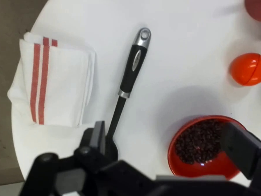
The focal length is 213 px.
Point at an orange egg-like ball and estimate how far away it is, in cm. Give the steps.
Location: (249, 69)
Edge pixels: (242, 54), (256, 84)
Span in the image = sqrt((256 - 242)**2 + (84 - 54)**2) = 33 px
True span ~ 5.7 cm
Distance from the camera = focal length * true span / span in the image = 213 * 5.7 / 33 = 36.8 cm
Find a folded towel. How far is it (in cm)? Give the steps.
Location: (63, 84)
Edge pixels: (42, 124), (61, 39)
Span in the image = sqrt((61 - 42)**2 + (124 - 39)**2) = 87 px
True span ~ 15.7 cm
Distance from the camera = focal length * true span / span in the image = 213 * 15.7 / 87 = 38.4 cm
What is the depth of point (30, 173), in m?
0.095
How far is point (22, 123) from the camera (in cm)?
45.0
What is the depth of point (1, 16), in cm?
115.1
